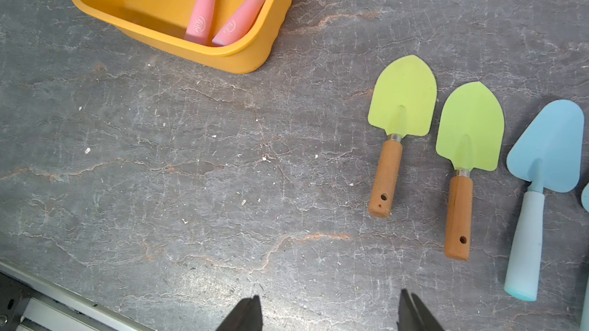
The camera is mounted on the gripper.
Q: If the camera were rotated 180 degrees about its viewing axis, would the pink handle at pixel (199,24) appear to the right of the gripper?
A: yes
Q: Viewed upside down, would the blue shovel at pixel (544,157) look higher in the photo than the pink handle?
A: yes
Q: Which way in the image would the blue shovel need to slide to cover the pink handle, left or right?
A: left
Q: Moving the blue shovel away from the photo's centre by pushing: which side is the pusher on, left or right?
A: left
